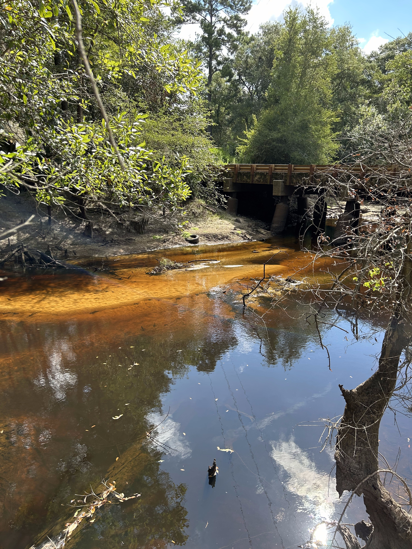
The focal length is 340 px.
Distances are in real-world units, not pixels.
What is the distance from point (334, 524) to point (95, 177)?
5818 millimetres

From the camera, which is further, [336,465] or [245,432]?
[245,432]

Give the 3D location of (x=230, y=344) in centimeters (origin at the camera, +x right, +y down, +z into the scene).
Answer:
(59, 167, 816)

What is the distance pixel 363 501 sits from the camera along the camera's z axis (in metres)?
4.02

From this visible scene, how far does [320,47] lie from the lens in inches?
1147

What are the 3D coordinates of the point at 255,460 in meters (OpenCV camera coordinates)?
(0.69, 2.61, 4.79)

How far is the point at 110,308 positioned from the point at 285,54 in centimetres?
3011

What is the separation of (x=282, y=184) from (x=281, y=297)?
14960 millimetres

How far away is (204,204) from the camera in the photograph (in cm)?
2197

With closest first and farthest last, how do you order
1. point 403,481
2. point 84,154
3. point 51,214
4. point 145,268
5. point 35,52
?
point 403,481, point 35,52, point 84,154, point 145,268, point 51,214

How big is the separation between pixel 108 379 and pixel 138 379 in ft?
1.90

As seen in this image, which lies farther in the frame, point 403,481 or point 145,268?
point 145,268

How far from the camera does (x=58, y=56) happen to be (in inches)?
513

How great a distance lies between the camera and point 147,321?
30.3 feet

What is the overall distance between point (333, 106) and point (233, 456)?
125 feet

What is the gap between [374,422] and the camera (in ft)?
12.4

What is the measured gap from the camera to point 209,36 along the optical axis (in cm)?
3466

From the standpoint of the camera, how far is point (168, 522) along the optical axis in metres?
3.90

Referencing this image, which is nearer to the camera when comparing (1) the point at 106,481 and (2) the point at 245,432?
(1) the point at 106,481

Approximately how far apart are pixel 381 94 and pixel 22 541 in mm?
32912

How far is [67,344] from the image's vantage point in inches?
314

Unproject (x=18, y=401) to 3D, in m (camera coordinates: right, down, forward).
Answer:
(-3.23, 2.18, 5.87)

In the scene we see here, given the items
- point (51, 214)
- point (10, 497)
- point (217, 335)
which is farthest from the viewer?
point (51, 214)
